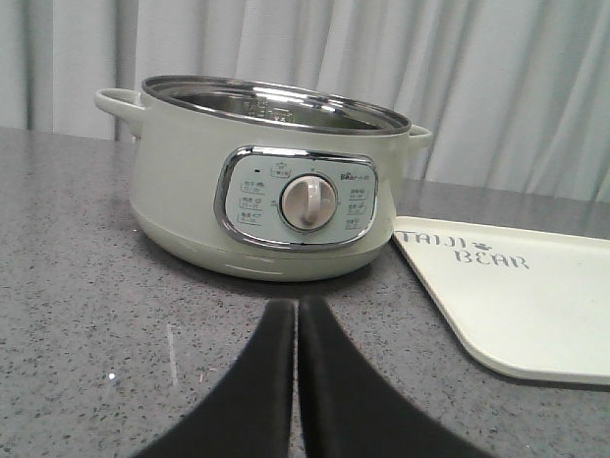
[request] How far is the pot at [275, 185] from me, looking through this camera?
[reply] 13.1 inches.
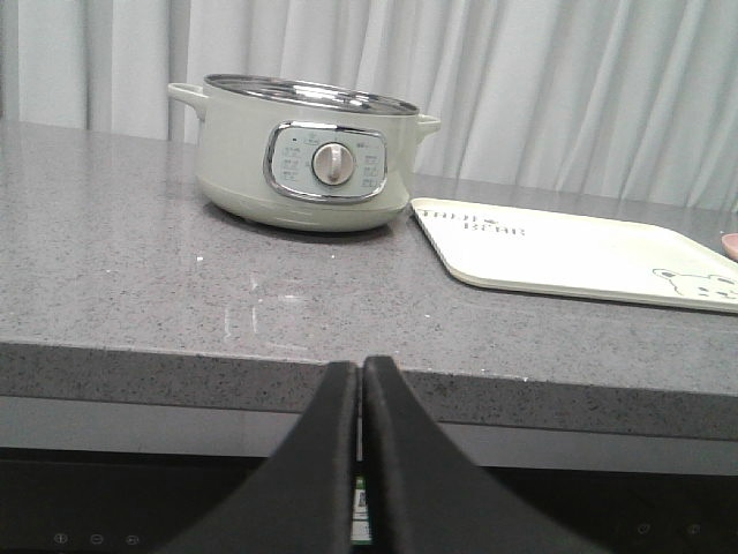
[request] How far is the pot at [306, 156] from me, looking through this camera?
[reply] 21.0 inches.
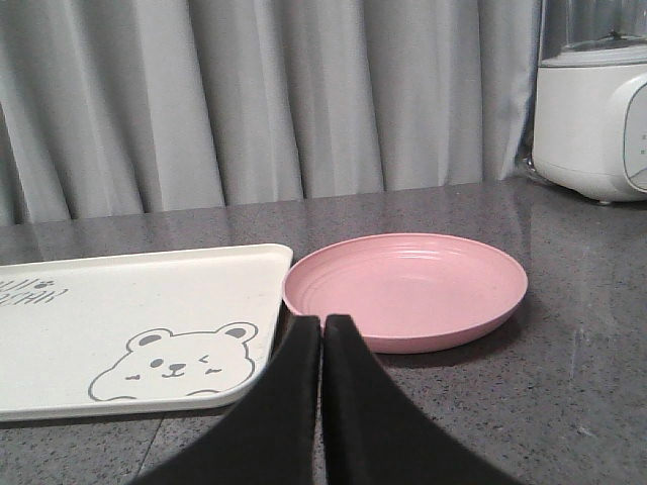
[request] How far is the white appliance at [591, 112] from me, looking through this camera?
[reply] 23.0 inches.
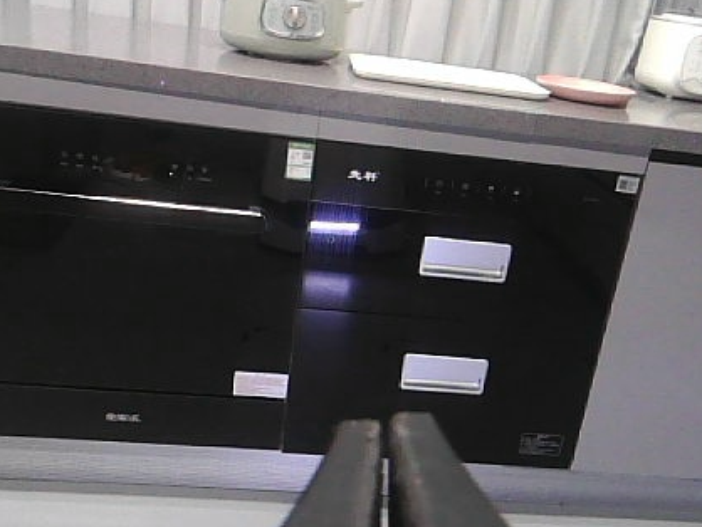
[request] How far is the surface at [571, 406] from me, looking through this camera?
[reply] 64.7 inches.
